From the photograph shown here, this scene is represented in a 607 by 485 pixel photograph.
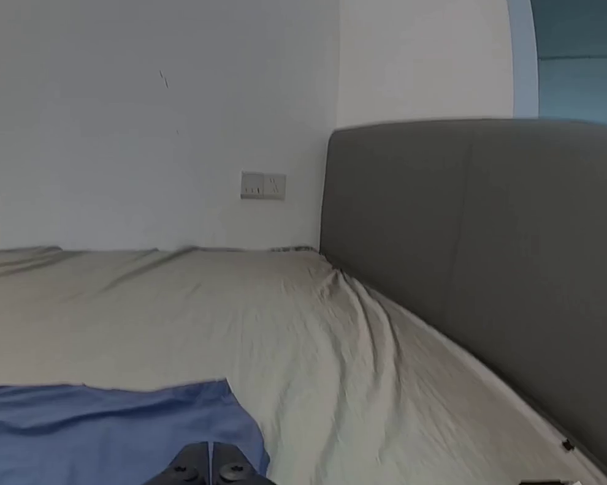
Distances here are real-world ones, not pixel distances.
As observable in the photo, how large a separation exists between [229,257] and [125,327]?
24.15 inches

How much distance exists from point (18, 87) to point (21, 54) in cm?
13.6

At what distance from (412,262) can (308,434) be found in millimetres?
582

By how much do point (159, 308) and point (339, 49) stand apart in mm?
1240

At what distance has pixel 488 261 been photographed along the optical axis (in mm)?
659

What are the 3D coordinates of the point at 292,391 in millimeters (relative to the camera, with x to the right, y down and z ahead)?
(-10, 231, 510)

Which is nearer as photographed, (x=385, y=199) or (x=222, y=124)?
(x=385, y=199)

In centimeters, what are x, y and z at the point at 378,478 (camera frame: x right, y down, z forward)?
(10.7, 27.5, 35.3)

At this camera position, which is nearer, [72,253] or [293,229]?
[72,253]

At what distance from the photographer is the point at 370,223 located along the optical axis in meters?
1.086

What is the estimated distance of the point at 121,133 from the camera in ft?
3.626

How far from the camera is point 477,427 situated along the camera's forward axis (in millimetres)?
466

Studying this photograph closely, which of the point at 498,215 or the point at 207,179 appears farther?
the point at 207,179

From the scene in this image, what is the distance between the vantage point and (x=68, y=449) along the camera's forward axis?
293 mm

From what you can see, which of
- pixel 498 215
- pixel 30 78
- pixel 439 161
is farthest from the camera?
pixel 30 78

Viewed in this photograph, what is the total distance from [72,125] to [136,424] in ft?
3.690

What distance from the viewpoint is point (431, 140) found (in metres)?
0.822

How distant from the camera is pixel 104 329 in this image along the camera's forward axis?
0.593 metres

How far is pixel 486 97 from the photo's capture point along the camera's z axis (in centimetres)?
72.9

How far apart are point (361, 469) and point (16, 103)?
4.837 ft

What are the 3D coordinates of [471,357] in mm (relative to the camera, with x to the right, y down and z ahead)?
(371, 227, 675)

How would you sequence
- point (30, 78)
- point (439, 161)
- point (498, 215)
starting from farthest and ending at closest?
point (30, 78), point (439, 161), point (498, 215)

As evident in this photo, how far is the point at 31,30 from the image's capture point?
875 millimetres
